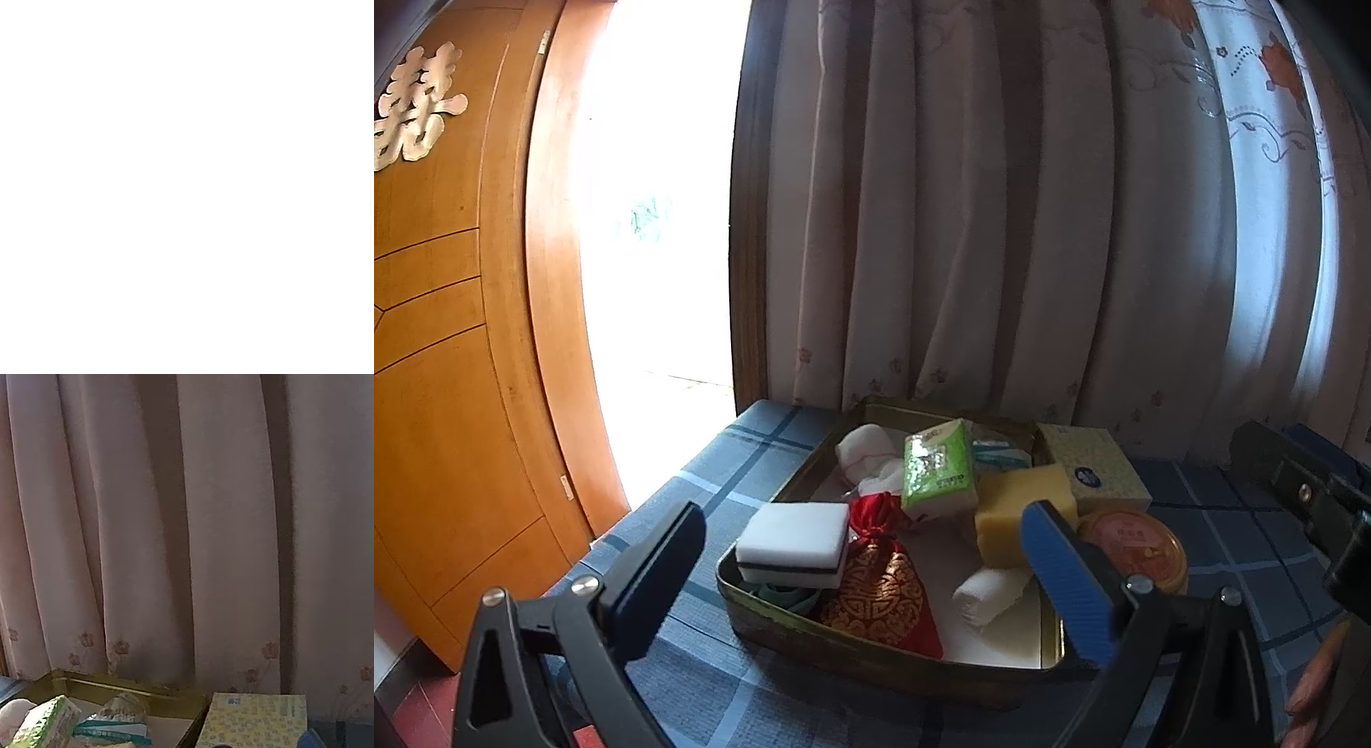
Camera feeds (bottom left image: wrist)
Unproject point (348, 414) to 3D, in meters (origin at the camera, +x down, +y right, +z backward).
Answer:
(-0.133, 0.144, -0.325)

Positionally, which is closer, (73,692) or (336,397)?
(336,397)

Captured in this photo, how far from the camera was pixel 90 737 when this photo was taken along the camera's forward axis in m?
0.29

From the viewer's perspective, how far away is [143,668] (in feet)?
1.48

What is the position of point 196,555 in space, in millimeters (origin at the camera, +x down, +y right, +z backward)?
(-6, 10, -399)

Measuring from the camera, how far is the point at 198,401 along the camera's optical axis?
0.35m

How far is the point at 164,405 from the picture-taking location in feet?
1.25

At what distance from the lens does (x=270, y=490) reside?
1.181 ft

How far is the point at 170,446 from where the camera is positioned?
15.34 inches

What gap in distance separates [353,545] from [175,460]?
18.6cm

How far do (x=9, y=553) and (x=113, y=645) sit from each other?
16.5 cm

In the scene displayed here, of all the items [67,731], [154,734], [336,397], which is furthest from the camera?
[154,734]

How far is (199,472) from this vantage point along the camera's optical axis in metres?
0.37

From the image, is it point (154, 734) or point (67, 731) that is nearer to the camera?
point (67, 731)

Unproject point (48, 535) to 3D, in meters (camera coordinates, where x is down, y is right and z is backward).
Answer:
(-0.030, -0.151, -0.427)

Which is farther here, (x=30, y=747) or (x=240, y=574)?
(x=240, y=574)

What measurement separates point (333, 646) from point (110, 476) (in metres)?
0.28

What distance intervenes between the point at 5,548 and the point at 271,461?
0.31 meters

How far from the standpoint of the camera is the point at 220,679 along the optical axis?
43.3 centimetres

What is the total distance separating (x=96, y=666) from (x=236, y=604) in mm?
194

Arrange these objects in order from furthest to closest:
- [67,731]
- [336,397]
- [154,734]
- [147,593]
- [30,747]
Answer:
[147,593] > [154,734] > [336,397] > [67,731] > [30,747]

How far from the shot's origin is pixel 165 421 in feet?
1.26

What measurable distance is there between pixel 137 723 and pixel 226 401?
28.7 centimetres
